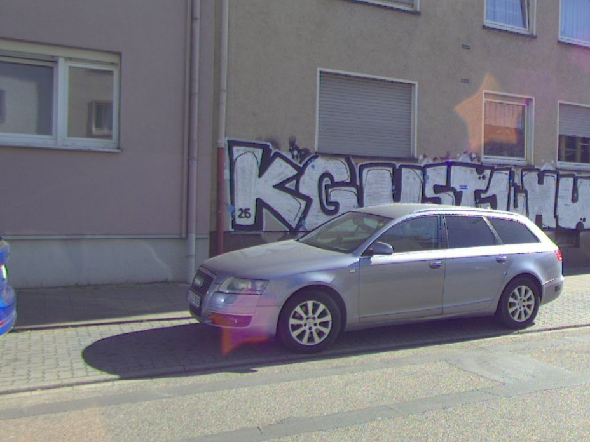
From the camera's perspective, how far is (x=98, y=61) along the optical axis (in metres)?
10.1

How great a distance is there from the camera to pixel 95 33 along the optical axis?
9825 millimetres

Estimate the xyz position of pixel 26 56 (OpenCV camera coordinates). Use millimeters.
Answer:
(-3885, -2338, 9945)

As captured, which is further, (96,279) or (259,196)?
(259,196)

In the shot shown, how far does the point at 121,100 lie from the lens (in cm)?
998

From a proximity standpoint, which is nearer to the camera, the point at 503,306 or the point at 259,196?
the point at 503,306

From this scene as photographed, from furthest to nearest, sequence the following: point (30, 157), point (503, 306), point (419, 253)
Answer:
1. point (30, 157)
2. point (503, 306)
3. point (419, 253)

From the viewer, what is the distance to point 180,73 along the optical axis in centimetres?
1026

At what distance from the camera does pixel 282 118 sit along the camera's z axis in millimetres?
10952

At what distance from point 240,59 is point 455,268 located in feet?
17.8

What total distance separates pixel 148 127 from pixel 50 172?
1496mm

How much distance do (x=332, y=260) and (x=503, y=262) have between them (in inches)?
92.2

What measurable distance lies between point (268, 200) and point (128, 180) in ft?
7.38

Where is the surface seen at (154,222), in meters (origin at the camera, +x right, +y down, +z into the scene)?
(-2.13, 0.01, 10.25)

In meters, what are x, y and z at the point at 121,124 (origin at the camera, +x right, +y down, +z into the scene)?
(-2.57, -1.41, 10.01)

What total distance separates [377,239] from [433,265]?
29.7 inches

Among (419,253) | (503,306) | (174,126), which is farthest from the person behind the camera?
(174,126)

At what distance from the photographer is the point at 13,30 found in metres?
9.45

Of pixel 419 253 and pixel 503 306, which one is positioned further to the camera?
pixel 503 306

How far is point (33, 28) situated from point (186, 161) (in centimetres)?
273

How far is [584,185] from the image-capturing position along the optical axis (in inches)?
537

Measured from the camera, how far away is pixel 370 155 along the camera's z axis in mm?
11636

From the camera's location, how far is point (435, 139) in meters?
12.1
